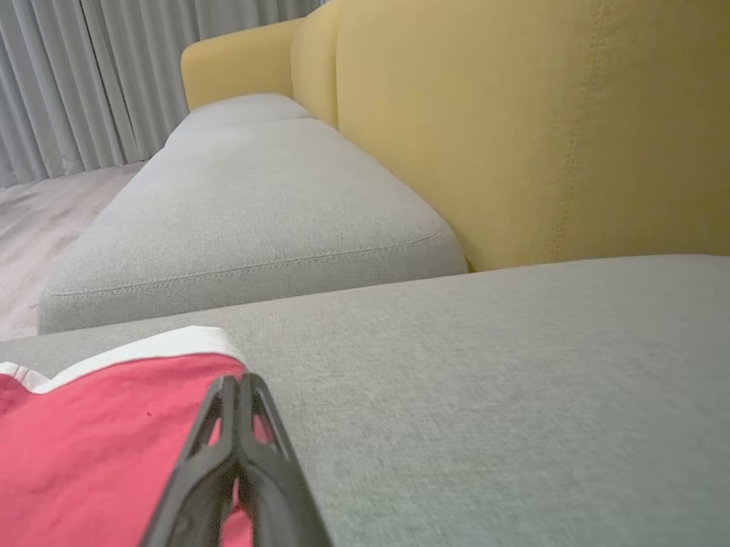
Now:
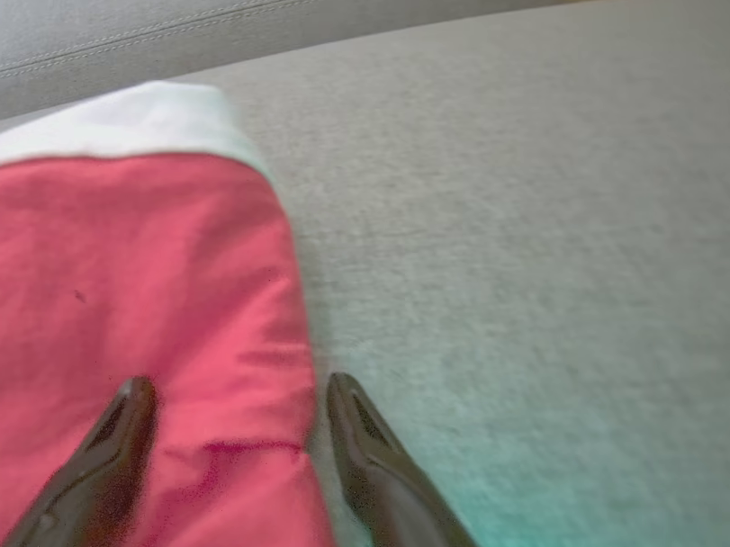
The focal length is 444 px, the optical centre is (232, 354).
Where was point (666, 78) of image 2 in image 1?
[477, 327]
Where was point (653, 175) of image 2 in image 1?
[455, 378]
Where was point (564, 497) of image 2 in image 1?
[385, 525]
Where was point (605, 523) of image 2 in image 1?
[403, 536]
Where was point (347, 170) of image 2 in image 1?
[296, 371]
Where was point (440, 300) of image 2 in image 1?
[336, 436]
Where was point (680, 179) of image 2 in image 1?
[469, 380]
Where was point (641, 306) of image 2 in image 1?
[435, 440]
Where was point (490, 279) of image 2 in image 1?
[362, 427]
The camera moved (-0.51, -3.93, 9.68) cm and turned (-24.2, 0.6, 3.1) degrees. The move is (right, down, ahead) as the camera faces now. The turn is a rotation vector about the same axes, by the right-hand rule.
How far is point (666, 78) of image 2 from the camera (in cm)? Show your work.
Same point in image 1: (477, 327)
Lens distortion: too large to triangulate
Depth by eye ≈ 14.2 cm
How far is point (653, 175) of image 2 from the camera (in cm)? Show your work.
Same point in image 1: (455, 378)
Lens distortion: too large to triangulate
Depth by eye ≈ 11.7 cm
